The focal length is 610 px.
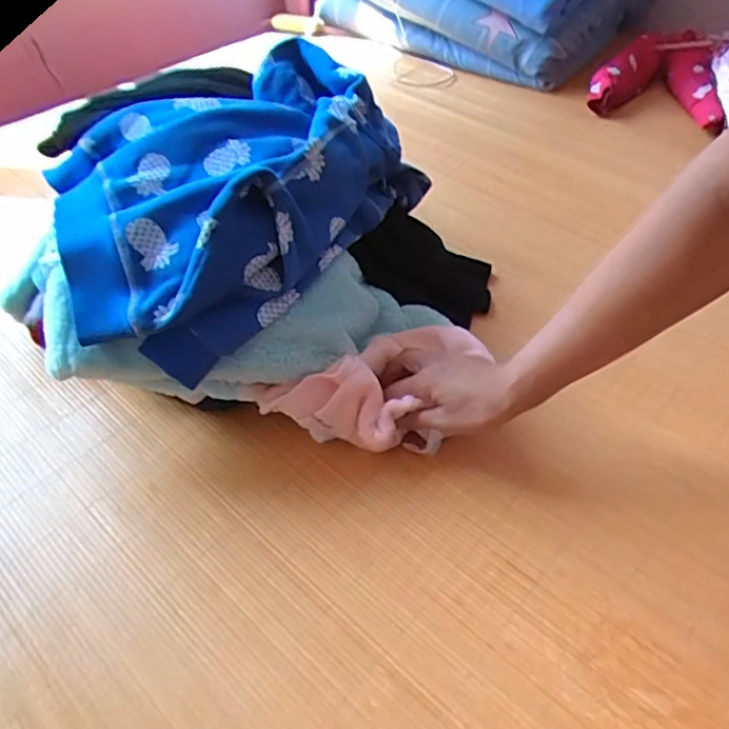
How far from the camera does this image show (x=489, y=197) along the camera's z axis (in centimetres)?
96.6

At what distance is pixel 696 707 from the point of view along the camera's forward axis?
45.3 cm

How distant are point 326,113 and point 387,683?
0.52 meters

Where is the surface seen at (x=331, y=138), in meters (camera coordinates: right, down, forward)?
(-0.032, -0.218, 0.590)

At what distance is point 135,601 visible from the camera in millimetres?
518

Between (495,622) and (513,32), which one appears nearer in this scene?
(495,622)

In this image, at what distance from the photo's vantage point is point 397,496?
589 millimetres

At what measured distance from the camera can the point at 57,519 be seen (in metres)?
0.57

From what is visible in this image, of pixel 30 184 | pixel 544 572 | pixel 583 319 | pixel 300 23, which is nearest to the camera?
pixel 583 319

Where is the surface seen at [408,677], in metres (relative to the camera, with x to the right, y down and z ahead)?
(0.034, 0.243, 0.475)

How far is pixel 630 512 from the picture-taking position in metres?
0.57

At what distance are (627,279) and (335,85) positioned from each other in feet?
1.34

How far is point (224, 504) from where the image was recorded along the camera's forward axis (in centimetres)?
58.7

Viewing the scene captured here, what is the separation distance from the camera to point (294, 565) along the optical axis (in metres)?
0.55

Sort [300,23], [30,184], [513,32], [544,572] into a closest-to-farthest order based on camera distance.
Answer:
1. [544,572]
2. [30,184]
3. [513,32]
4. [300,23]

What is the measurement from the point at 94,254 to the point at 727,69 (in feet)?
3.52

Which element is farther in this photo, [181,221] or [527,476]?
[527,476]

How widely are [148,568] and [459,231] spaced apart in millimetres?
605

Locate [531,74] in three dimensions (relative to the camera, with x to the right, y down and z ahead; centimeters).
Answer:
(31.6, -54.9, 115.9)

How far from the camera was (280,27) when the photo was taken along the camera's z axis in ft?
4.40

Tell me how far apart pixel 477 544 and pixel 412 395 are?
14.7 cm

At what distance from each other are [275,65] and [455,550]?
0.54 m

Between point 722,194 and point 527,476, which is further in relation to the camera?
point 527,476
